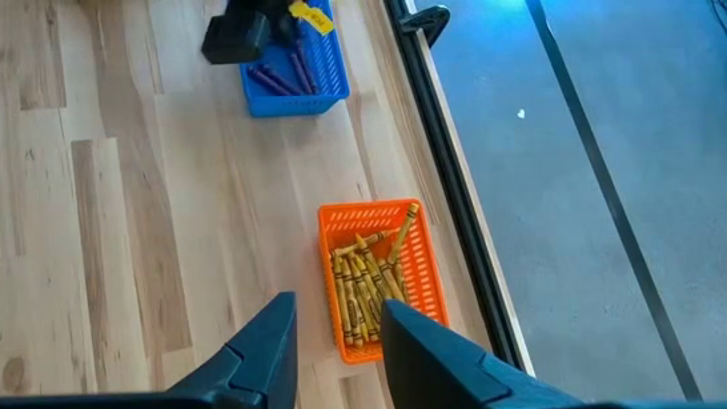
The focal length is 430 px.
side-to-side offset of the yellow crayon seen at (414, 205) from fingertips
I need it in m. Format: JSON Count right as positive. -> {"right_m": 0.100}
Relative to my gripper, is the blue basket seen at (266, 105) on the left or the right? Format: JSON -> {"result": "left"}
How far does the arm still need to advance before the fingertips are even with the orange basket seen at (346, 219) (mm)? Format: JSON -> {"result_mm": 328}
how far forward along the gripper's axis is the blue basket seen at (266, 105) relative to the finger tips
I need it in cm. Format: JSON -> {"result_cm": 40.2}
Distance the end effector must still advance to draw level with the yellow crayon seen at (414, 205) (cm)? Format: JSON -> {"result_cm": 33.3}
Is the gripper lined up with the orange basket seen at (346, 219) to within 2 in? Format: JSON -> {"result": false}
